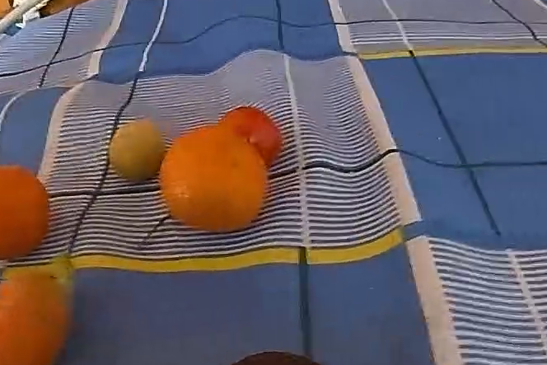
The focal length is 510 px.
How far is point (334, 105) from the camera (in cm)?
24.4
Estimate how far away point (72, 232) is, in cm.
20.3
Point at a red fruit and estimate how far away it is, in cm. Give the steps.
Pixel: (250, 124)
Edges: (233, 110), (279, 150)
Size in the image = √((279 − 233)² + (150 − 110)²) = 61 px
Real size ≈ 2.5 cm
Depth = focal length × real size / size in the image = 510 × 2.5 / 61 = 20.9 cm
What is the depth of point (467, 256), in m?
0.17
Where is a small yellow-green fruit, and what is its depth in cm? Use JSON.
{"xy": [135, 147], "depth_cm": 21.5}
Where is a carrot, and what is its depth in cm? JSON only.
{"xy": [16, 336], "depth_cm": 13.8}
